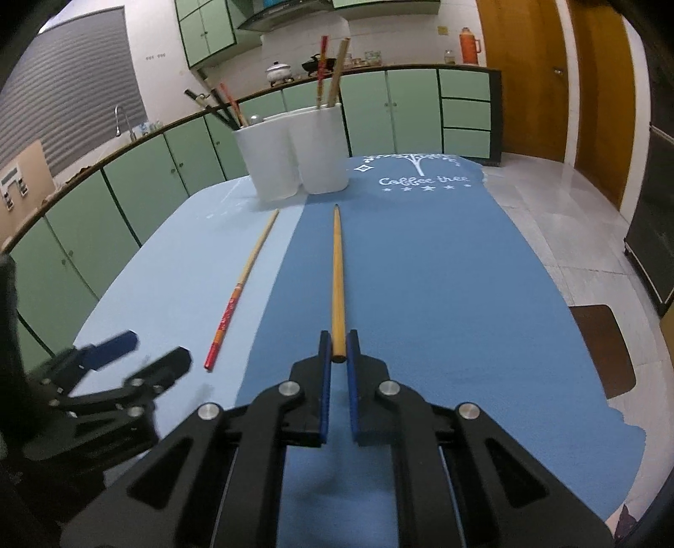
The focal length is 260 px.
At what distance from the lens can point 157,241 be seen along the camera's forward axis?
0.37m

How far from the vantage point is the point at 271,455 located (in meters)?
0.05

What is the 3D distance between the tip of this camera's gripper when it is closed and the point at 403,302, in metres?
0.08

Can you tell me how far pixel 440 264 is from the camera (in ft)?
0.69

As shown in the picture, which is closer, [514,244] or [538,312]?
[538,312]

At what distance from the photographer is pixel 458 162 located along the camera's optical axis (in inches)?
15.14

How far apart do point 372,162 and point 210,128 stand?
6.061ft

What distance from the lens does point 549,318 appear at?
0.15m

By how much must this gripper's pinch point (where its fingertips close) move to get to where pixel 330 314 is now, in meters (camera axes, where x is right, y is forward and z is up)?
(-0.006, 0.063, 0.008)

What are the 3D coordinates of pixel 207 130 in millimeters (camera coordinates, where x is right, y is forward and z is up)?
(-999, 1574, 1114)

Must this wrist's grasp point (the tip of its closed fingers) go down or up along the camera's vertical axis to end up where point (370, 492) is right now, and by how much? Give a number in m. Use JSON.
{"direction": "down", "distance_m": 0.074}

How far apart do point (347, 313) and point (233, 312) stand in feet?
0.33

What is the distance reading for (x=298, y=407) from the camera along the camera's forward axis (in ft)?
0.23

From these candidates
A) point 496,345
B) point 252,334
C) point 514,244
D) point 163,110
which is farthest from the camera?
point 163,110

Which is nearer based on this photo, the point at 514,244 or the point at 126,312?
the point at 514,244

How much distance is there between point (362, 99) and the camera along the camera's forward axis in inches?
62.03

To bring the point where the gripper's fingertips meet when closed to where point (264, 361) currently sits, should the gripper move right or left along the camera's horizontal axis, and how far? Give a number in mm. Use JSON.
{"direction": "left", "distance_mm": 52}

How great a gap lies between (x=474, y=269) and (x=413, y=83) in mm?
1832

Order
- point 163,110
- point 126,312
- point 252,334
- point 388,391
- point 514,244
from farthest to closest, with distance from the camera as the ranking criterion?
point 163,110, point 126,312, point 514,244, point 252,334, point 388,391

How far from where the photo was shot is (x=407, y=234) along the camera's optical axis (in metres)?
0.25

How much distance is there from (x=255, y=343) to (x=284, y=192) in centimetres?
25.6

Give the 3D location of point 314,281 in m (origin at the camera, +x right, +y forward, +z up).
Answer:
(-0.020, 0.223, -0.005)

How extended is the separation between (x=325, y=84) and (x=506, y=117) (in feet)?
5.41

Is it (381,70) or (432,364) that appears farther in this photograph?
(381,70)

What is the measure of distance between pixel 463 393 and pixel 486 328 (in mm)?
53

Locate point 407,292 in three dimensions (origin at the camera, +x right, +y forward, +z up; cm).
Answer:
(5.4, 19.5, -1.3)

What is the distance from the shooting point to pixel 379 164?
41.4cm
